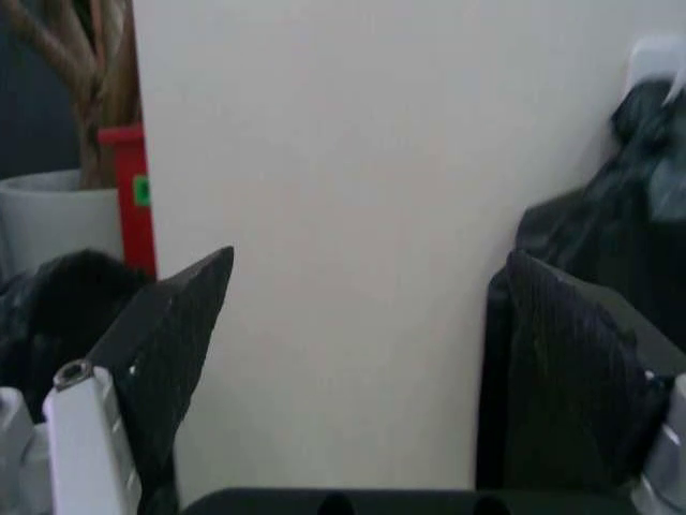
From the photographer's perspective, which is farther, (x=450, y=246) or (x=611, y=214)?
(x=450, y=246)

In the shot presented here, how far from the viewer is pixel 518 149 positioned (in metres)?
0.400

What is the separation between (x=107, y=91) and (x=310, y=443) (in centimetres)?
74.7

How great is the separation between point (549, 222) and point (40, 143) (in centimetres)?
117.7

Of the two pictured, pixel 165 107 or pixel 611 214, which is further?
pixel 165 107

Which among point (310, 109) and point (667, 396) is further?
point (310, 109)

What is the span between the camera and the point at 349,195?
0.432 meters

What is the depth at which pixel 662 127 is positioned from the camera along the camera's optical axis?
34.3 centimetres

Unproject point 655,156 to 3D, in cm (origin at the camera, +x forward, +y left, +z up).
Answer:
(34.0, -31.0, 7.6)

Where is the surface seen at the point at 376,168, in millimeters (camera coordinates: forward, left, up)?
(423, -43, 82)

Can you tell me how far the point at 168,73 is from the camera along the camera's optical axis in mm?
430

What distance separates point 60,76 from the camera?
0.764 metres

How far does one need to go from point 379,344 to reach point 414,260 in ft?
0.317

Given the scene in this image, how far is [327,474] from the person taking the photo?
0.504 metres

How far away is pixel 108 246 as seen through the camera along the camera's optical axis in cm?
69.7

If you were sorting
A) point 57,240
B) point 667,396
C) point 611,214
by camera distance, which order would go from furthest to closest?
point 57,240 > point 611,214 > point 667,396

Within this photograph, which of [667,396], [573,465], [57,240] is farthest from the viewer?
[57,240]

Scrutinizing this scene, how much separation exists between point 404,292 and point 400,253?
3.8cm

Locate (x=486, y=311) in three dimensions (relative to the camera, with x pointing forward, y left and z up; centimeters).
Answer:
(42.8, -17.9, -4.8)

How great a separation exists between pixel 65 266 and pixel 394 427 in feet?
1.543

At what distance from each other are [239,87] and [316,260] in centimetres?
18.6

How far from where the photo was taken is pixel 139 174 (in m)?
0.613

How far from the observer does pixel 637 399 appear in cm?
7.4
